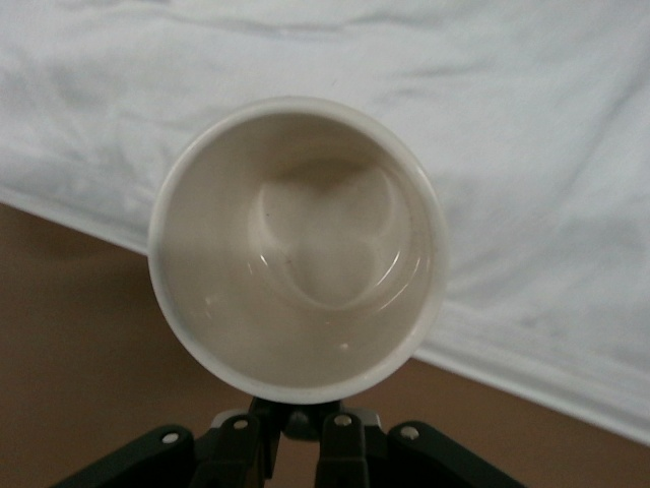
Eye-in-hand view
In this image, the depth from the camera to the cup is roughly 186mm.
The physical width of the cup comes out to 92mm.
